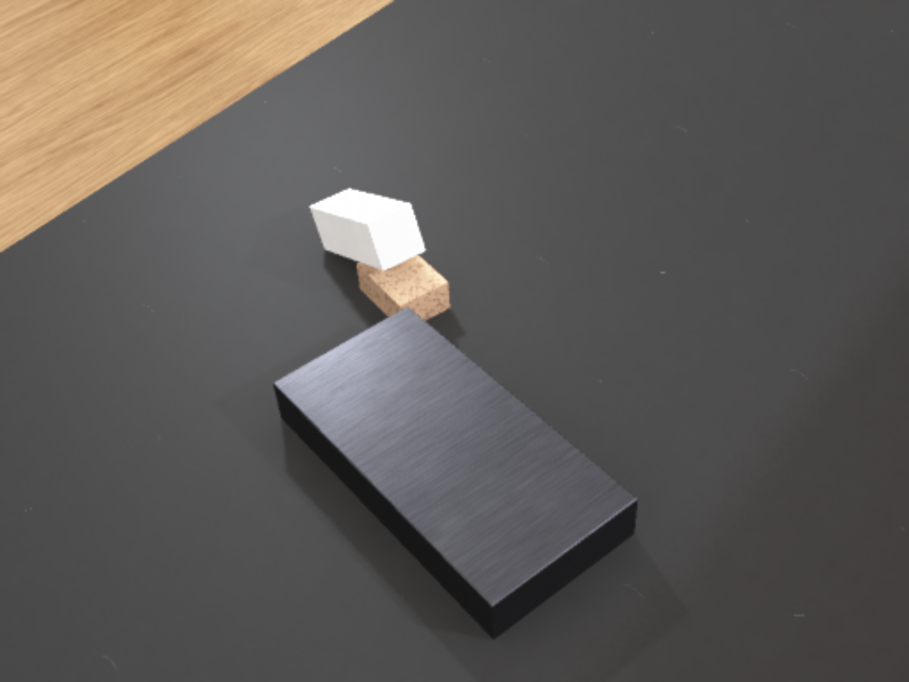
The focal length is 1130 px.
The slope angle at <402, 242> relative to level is 66 deg.
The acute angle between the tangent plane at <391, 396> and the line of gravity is 90 deg.
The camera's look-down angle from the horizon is 44 deg.
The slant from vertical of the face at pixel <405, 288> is 90 deg.
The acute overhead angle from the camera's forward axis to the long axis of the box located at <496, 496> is 36 deg.
